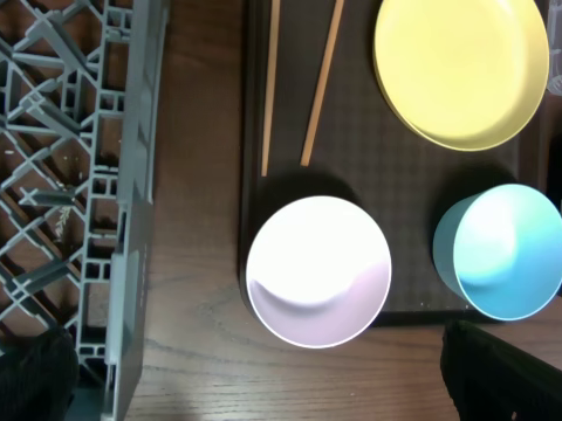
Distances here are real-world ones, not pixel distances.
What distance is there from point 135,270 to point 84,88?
0.509 feet

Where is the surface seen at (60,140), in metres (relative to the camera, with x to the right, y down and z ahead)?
(-0.173, -0.055, 0.285)

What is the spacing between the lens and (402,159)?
14.60 inches

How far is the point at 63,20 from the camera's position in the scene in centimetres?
28.8

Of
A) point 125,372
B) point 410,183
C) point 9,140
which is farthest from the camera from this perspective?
point 410,183

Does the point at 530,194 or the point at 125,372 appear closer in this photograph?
the point at 125,372

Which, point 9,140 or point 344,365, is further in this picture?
point 344,365

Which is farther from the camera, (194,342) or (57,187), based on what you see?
(194,342)

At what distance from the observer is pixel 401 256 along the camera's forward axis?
1.218ft

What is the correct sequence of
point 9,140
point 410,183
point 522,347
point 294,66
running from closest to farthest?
point 9,140 < point 294,66 < point 410,183 < point 522,347

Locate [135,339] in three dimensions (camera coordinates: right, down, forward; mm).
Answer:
(-107, 95, 271)

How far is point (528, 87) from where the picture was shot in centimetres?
39.4

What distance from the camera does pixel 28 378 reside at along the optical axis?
73 mm

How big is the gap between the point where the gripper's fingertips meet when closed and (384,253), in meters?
0.239

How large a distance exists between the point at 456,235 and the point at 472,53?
186 mm

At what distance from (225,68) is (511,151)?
0.297 m

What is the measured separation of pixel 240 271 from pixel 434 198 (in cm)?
20.1

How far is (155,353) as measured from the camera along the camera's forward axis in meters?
0.318

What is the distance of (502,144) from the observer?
15.71 inches

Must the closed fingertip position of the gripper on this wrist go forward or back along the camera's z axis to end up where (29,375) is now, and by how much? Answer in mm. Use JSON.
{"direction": "back", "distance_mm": 22}

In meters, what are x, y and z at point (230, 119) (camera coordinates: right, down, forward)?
(-0.045, -0.080, 0.332)

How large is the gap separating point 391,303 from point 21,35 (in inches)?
15.49

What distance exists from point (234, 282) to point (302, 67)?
203 millimetres

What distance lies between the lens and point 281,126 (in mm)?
341

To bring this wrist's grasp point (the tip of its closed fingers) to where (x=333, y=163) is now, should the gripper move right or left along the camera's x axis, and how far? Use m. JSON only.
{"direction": "right", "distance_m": 0.055}

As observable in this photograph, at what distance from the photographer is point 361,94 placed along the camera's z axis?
14.17 inches

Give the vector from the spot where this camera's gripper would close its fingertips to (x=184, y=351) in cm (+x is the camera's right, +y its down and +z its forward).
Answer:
(-7.6, 8.9, 22.9)
